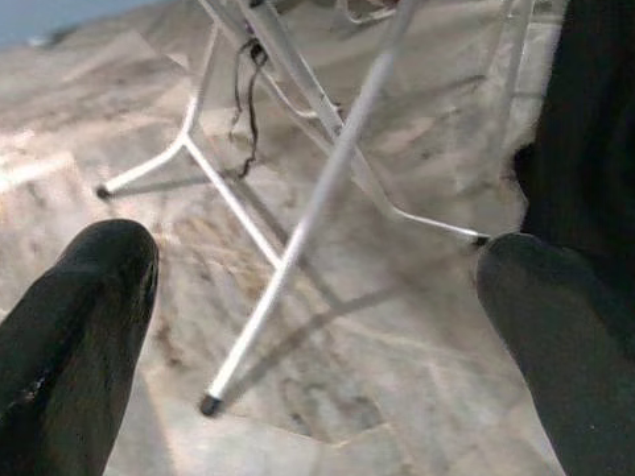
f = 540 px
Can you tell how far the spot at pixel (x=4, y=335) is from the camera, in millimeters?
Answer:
63 mm
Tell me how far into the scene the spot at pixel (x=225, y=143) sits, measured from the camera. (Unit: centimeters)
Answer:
121.9 cm
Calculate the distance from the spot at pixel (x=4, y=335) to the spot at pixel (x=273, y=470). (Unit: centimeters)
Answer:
77.9 cm
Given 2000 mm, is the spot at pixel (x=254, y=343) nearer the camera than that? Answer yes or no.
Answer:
Yes
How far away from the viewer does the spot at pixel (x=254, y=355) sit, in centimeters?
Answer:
88.1 cm
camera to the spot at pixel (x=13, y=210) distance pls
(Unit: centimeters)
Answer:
107.8 cm
